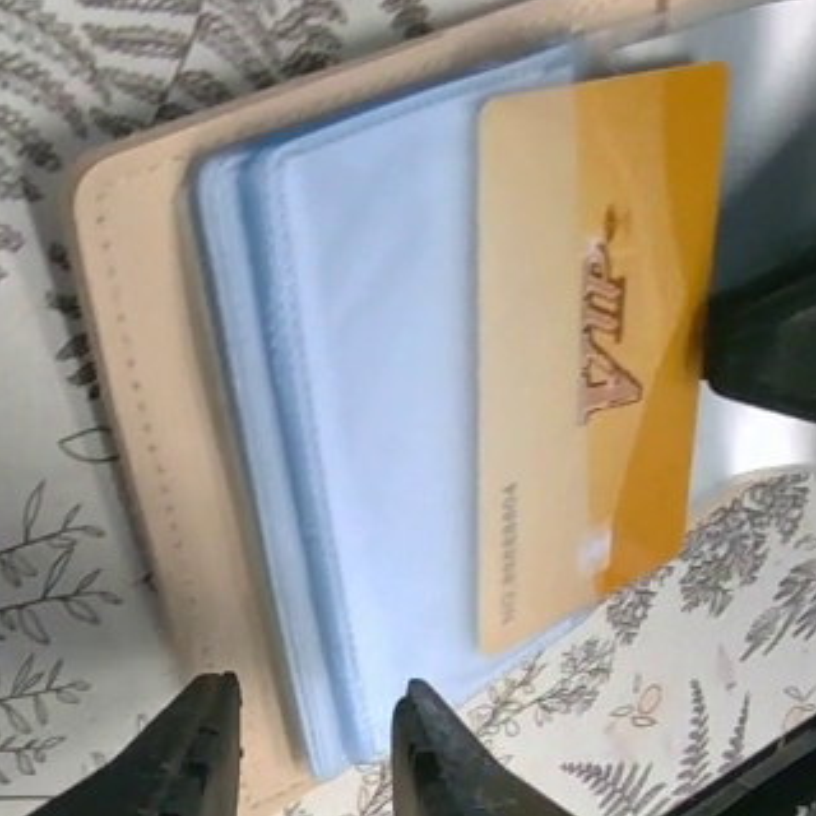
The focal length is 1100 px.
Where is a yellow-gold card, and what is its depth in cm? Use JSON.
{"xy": [595, 149], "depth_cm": 15.4}
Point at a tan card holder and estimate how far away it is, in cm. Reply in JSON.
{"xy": [144, 302], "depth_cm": 12.7}
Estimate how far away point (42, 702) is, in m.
0.144
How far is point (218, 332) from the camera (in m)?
0.131
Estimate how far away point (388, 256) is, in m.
0.138
